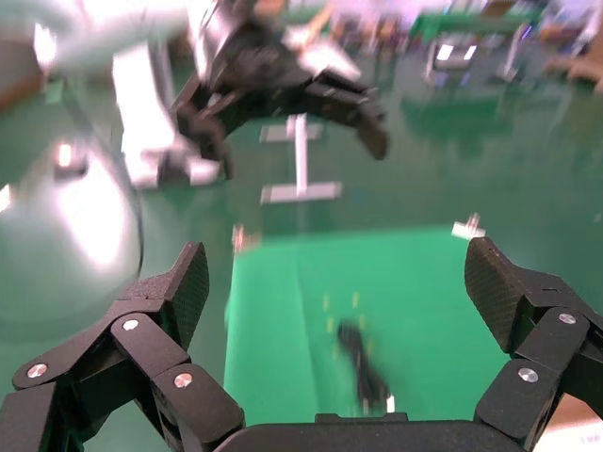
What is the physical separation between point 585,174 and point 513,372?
55.22 inches

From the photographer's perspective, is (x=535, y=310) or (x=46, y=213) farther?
(x=46, y=213)

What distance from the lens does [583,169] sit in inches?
48.60

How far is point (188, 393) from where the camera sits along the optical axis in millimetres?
79

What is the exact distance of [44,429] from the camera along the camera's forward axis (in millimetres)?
73

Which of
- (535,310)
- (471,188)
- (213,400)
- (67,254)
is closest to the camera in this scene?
(213,400)

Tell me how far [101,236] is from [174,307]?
926 mm

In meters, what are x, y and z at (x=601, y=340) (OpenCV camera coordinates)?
(0.072, 0.028, 0.096)

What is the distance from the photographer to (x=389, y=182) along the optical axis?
1.17m

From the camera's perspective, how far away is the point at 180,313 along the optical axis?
0.12 m

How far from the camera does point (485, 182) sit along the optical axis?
1179mm

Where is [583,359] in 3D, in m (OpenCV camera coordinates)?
(0.066, 0.031, 0.093)

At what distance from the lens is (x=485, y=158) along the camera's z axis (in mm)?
1280

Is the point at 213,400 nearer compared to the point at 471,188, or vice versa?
the point at 213,400

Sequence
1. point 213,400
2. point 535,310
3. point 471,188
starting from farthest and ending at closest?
1. point 471,188
2. point 535,310
3. point 213,400

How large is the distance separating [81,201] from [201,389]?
1.10m

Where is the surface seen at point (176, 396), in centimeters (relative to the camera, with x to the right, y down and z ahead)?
(-2.4, 3.2, 7.8)

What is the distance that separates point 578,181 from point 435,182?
430mm

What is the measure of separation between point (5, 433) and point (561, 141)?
1.63 meters

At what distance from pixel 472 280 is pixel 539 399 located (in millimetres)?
76

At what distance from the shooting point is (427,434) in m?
0.07

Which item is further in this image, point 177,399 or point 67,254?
point 67,254

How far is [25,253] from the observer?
0.89 metres
